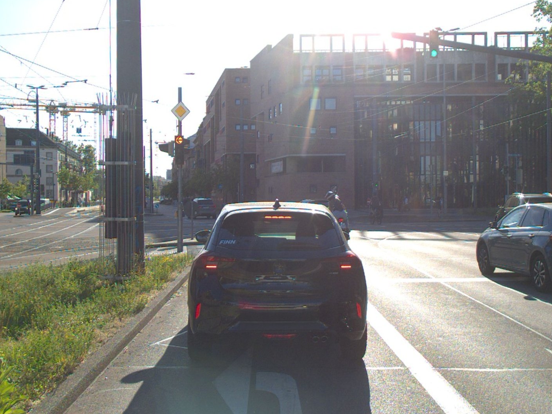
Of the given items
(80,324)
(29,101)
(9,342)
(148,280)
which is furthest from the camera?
(29,101)

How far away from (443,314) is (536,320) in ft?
3.88

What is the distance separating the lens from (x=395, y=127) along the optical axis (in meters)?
72.9

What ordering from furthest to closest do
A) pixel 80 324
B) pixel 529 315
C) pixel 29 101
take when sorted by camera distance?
pixel 29 101 > pixel 529 315 > pixel 80 324

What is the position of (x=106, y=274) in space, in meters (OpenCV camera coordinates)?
(-2.90, 1.10, 10.88)

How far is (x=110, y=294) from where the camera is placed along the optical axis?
8798 millimetres

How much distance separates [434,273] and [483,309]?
422 cm

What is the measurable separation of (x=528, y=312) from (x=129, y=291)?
223 inches

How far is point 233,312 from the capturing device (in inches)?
220

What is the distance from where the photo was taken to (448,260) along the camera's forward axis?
15832 mm

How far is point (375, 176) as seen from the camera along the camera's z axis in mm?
66740

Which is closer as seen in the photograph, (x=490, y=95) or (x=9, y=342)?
(x=9, y=342)

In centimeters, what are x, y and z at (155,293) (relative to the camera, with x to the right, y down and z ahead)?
(-180, 123, 949)

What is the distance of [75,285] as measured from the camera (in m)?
10.1

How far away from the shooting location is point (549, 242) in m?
10.3

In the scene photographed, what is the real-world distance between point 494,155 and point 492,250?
62.3 m

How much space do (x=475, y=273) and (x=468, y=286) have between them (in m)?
1.99

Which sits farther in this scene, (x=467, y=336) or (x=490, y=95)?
(x=490, y=95)

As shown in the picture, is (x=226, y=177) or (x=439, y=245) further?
(x=226, y=177)

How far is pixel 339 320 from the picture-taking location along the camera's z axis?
5.47 m

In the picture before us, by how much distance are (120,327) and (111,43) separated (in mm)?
5488

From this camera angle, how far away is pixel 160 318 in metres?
8.06

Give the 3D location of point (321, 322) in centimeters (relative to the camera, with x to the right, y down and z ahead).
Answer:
(39, 96, 548)
